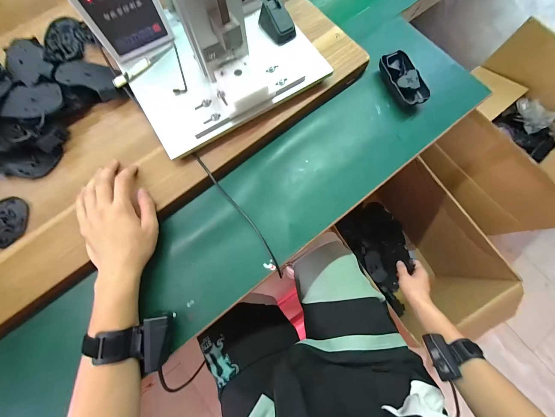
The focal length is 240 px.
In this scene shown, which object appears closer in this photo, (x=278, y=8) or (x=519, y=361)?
(x=278, y=8)

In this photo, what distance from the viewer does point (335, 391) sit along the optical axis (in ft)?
1.298

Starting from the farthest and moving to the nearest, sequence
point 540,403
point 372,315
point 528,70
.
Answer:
point 540,403 → point 528,70 → point 372,315

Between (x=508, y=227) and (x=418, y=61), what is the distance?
633 mm

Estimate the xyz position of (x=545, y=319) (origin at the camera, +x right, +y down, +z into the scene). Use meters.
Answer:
(1.216, 0.504, 1.088)

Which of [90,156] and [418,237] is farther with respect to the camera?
[418,237]

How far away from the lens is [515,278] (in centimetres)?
71.9

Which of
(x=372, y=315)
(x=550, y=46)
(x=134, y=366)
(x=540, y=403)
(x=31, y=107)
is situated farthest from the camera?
(x=540, y=403)

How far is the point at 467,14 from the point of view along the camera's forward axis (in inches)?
33.57

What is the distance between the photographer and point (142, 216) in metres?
0.350

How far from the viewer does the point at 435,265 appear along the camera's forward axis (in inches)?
41.66

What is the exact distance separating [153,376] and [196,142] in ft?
3.173

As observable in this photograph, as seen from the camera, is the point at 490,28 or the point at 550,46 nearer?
the point at 550,46

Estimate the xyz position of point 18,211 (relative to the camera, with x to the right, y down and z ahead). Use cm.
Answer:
(-40.1, 0.4, 37.0)

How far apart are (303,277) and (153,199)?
1.154 ft

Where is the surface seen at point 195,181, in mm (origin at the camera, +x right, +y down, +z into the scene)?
(-131, -44, 384)

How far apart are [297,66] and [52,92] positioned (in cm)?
40.5

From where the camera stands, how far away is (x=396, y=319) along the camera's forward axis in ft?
2.266

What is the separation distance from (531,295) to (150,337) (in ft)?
5.217

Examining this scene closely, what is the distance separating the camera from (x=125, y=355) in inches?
12.12

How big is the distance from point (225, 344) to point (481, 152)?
843 mm

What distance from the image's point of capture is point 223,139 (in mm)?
399

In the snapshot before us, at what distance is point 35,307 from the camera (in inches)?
13.35
